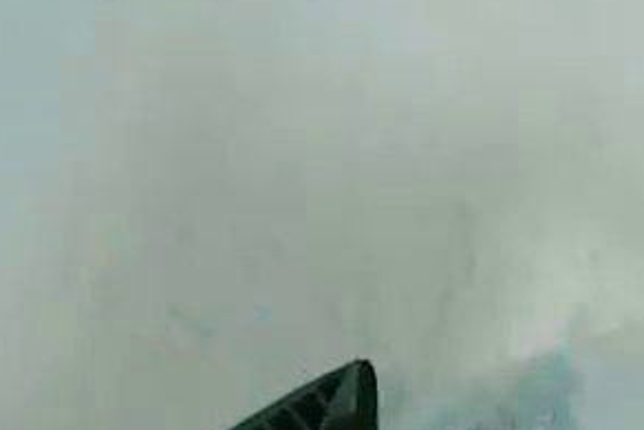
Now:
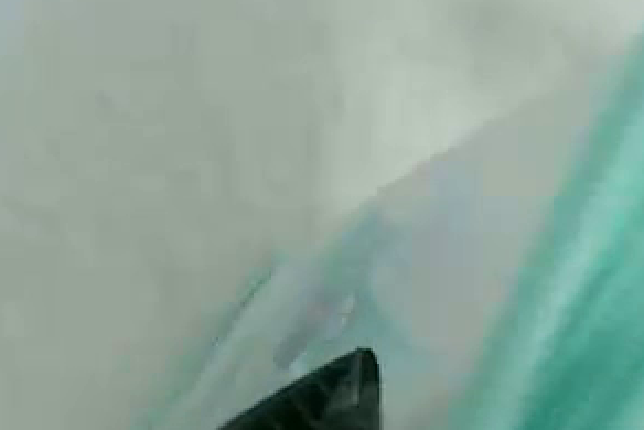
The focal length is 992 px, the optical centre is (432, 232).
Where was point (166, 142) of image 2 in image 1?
[363, 309]
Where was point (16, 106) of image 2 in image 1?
[252, 267]
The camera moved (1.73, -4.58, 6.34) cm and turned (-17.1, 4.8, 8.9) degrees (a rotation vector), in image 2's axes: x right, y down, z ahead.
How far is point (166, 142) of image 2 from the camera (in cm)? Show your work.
Match in image 1: (363, 309)
Lens distortion: small
With the camera's turn undone = (363, 309) rotated by (17.1, -4.8, -8.9) degrees = (266, 26)
Disparity in y = 26 - 142 = -116 px
Pixels from centre = 26 - 232 = -206 px
Depth = (focal length × move down - pixels from centre × move ahead) / disparity = (992 × (-4.58) - (-206) × 6.34) / (-116) = (-4543.36 - (-1306.04)) / (-116) = -3237.32 / (-116) = 27.9 cm
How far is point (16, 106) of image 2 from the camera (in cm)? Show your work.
Match in image 1: (252, 267)
Lens distortion: small
With the camera's turn undone = (252, 267) rotated by (17.1, -4.8, -8.9) degrees = (142, 0)
Disparity in x = 142 - 16 = 126 px
Pixels from centre = 142 - 432 = -290 px
Depth = (focal length × move right - pixels from centre × move ahead) / disparity = (992 × 1.73 - (-290) × 6.34) / 126 = (1716.16 - (-1838.6)) / 126 = 3554.76 / 126 = 28.2 cm
